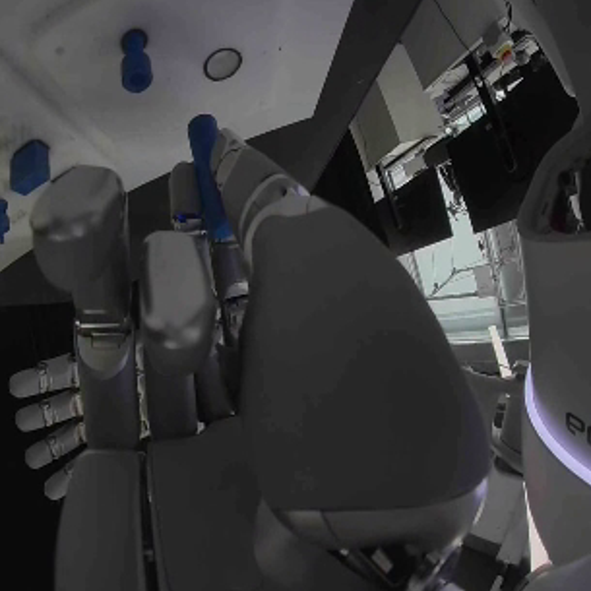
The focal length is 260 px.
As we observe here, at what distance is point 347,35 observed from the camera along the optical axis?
142mm

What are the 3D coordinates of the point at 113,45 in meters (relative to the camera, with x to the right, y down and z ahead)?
(-0.079, -0.085, 0.073)

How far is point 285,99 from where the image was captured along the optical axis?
188 millimetres

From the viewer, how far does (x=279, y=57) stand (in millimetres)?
137

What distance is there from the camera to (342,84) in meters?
0.201

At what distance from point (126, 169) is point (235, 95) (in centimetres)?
9.8

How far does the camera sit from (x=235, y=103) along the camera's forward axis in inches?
6.20

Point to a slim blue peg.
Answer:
[202, 159]

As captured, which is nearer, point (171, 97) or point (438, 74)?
point (171, 97)

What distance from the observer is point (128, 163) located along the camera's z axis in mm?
161

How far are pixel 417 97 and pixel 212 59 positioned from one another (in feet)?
5.111

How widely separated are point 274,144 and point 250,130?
0.180ft

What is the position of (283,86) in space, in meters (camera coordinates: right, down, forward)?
(-0.008, -0.125, 0.169)

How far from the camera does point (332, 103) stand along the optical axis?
0.753 feet

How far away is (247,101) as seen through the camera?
0.163 metres

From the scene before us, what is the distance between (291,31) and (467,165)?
109.8 cm

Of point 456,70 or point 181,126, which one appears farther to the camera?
point 456,70

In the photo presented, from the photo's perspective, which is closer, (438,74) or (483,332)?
(438,74)
